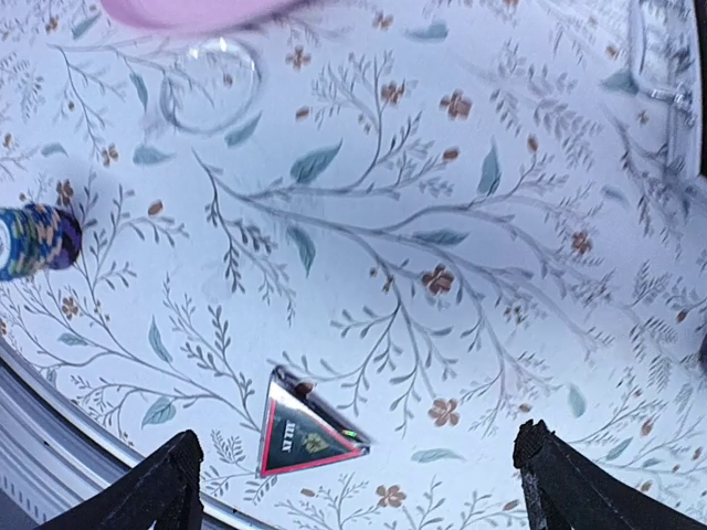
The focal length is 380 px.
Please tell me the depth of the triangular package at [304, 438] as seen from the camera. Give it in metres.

about 0.185 metres

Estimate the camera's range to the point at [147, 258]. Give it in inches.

about 7.7 inches

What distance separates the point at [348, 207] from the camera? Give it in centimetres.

about 19.2 centimetres

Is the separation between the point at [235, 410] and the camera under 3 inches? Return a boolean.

false

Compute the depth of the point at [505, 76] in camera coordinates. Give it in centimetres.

about 18.7 centimetres

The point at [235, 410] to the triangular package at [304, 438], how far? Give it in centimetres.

about 4.3 centimetres

